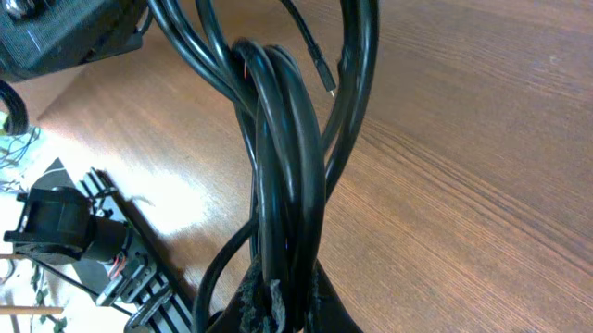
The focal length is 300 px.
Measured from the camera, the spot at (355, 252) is 0.373 m away.
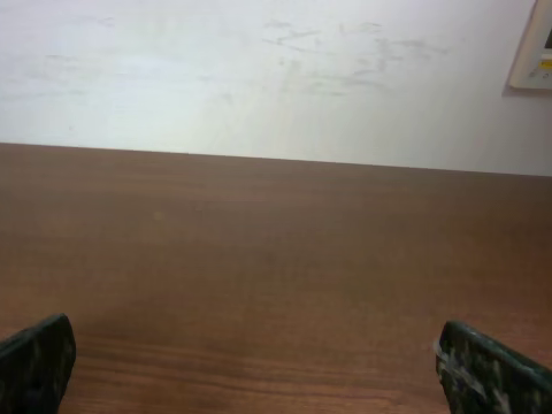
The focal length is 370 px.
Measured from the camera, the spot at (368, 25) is 0.531 m away.
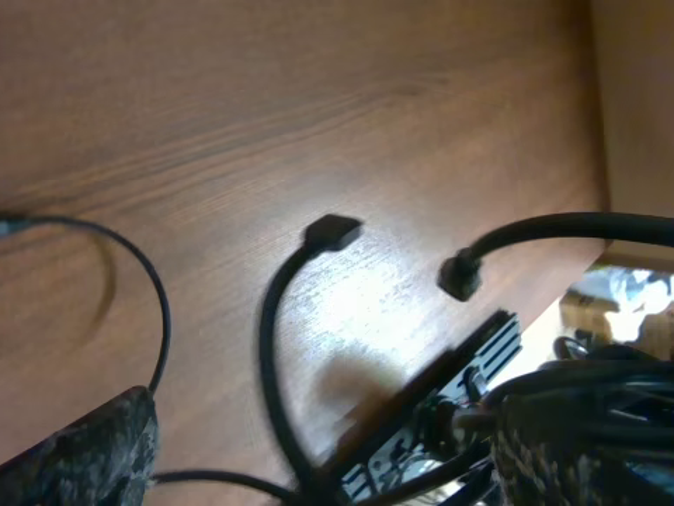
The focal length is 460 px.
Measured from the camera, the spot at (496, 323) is 0.630 m away.
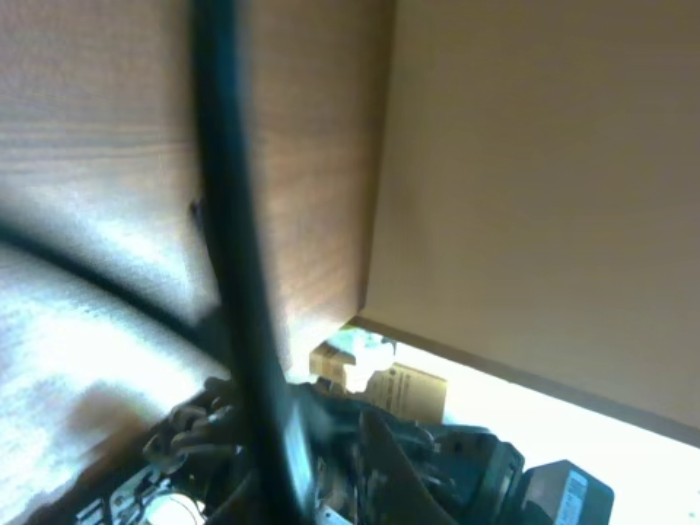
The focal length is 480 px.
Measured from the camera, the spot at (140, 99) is 0.422 m away.
